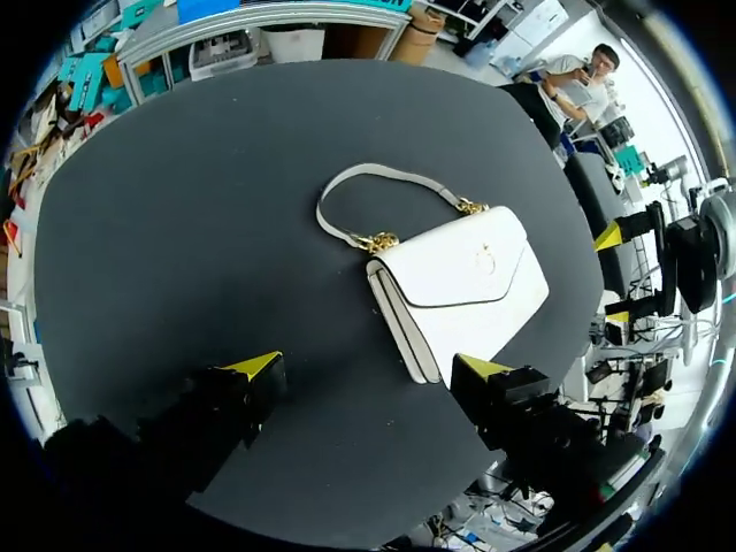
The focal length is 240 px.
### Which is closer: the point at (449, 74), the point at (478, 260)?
the point at (478, 260)

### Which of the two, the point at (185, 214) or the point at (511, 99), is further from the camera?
the point at (511, 99)

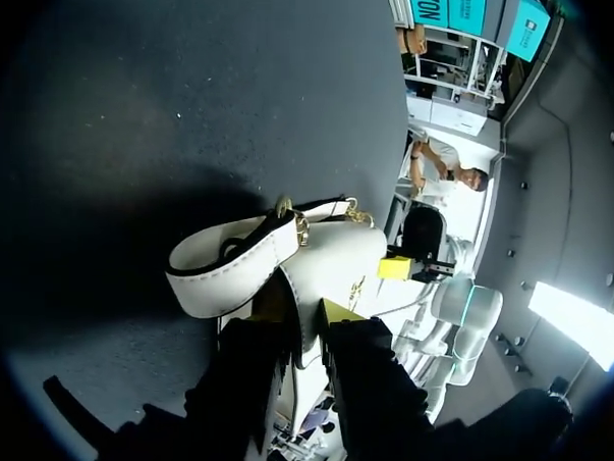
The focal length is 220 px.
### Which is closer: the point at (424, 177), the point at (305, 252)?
the point at (305, 252)

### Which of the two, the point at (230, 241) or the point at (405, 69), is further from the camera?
the point at (405, 69)

